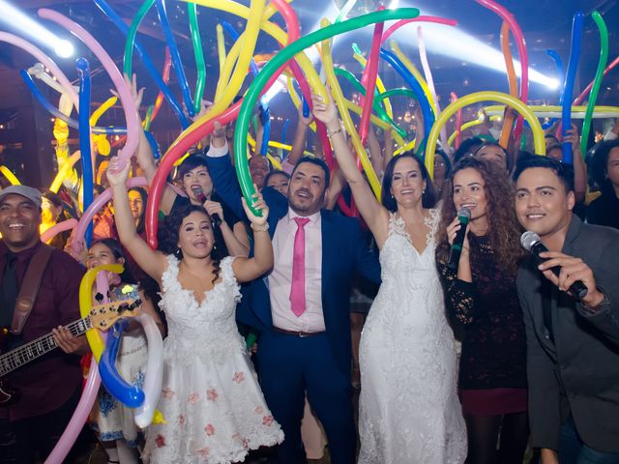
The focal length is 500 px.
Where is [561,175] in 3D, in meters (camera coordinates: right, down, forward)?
(0.98, -0.22, 1.92)

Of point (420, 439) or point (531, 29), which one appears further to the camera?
point (531, 29)

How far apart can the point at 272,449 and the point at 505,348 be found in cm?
178

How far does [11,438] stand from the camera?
8.25ft

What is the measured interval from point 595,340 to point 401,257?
95 cm

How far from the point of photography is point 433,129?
3.08 metres

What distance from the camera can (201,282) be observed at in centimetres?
265

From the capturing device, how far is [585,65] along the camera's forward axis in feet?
33.6

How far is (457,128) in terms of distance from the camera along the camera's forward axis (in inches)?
171

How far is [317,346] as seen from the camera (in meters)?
2.76

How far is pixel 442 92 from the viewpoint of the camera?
12570mm

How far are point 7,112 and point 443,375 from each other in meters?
8.90

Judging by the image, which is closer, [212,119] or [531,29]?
[212,119]

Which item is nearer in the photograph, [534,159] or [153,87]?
[534,159]

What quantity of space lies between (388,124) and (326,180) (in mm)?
1087

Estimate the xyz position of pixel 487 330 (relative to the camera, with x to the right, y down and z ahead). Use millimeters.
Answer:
(830, 456, 2309)

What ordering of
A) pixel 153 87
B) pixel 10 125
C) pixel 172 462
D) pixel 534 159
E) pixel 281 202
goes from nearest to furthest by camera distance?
pixel 534 159 → pixel 172 462 → pixel 281 202 → pixel 10 125 → pixel 153 87

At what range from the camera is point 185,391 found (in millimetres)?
2479

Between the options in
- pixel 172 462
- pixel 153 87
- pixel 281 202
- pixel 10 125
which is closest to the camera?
pixel 172 462

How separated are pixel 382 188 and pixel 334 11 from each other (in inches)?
251

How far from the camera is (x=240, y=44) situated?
2.72 m

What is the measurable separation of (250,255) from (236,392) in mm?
852

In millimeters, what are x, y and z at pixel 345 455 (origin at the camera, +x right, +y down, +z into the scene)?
(200, 1235, 2740)
